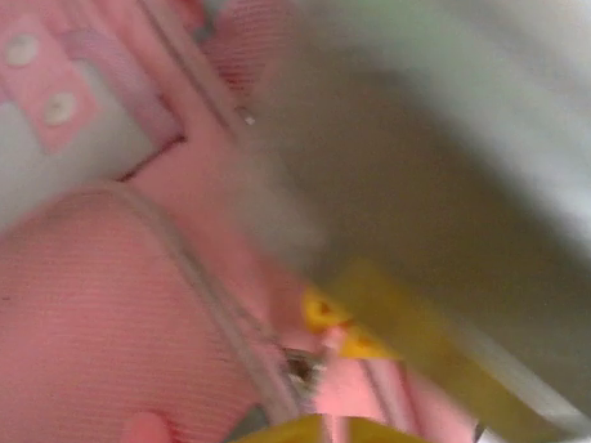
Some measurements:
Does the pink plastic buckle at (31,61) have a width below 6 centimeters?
Yes
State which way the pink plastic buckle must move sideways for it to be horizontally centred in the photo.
right
